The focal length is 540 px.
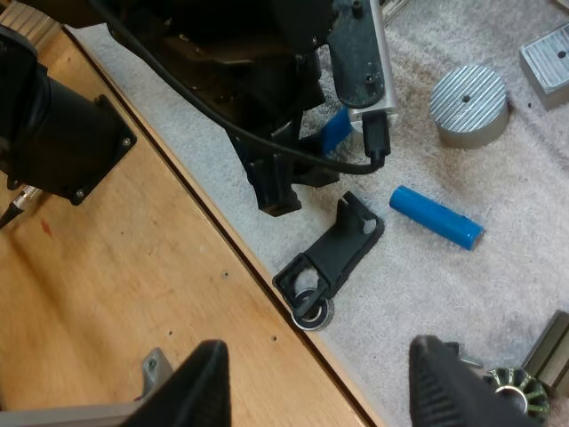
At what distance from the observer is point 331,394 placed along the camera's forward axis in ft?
1.262

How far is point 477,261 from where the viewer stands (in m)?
0.365

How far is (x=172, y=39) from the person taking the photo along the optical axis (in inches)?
8.95

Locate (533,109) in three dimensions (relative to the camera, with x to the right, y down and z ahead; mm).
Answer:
(166, -77, 374)

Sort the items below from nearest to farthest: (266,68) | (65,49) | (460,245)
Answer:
(266,68)
(460,245)
(65,49)

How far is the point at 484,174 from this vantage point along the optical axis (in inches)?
14.86

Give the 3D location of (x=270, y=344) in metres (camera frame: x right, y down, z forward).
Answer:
(-0.016, 0.094, 0.415)

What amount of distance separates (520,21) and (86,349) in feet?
1.465

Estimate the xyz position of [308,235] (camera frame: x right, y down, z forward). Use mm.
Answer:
(13, 10, 424)

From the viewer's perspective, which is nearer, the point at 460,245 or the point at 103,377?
the point at 460,245

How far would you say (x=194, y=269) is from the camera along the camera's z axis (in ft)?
1.519

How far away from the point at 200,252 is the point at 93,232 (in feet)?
0.423

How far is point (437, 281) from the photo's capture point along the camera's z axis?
1.222ft

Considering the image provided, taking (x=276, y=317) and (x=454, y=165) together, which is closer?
(x=454, y=165)

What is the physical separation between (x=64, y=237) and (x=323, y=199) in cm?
27.7

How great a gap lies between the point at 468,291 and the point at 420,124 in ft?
0.423

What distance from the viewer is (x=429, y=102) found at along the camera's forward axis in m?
0.408

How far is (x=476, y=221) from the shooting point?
0.372 metres

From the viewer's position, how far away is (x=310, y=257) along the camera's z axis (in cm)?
40.3

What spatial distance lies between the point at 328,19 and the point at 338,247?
19.7 cm

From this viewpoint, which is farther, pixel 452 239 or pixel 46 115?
pixel 46 115

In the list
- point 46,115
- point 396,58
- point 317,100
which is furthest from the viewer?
point 46,115

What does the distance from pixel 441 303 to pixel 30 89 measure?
14.54 inches
